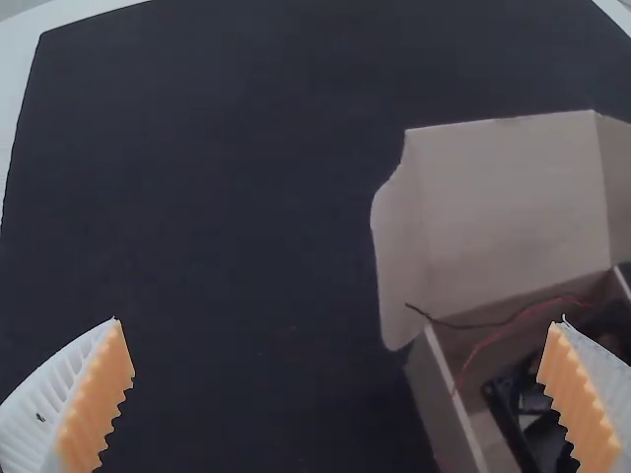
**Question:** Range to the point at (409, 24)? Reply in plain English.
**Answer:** Looks like 0.737 meters.

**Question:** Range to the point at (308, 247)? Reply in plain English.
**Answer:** Looks like 0.499 meters.

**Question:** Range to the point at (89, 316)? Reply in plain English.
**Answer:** Looks like 0.443 meters.

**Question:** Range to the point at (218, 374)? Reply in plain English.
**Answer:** Looks like 0.422 meters.

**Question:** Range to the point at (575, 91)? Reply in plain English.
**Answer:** Looks like 0.674 meters.

